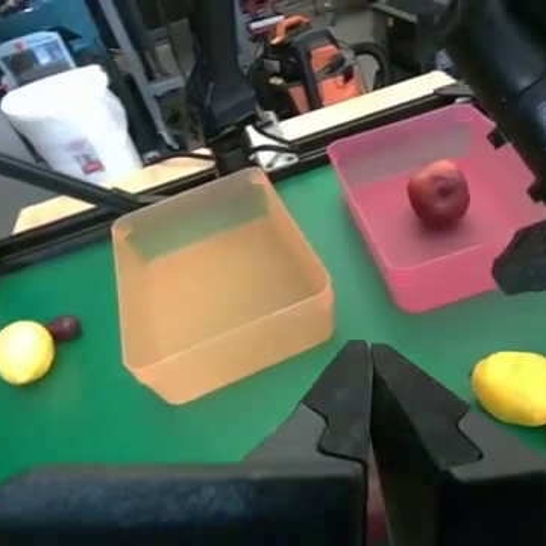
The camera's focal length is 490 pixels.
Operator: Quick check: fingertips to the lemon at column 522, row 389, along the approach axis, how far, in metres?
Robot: 0.196 m.
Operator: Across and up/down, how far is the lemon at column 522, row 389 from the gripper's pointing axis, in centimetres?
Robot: Right by 12.5 cm, down by 13.8 cm.
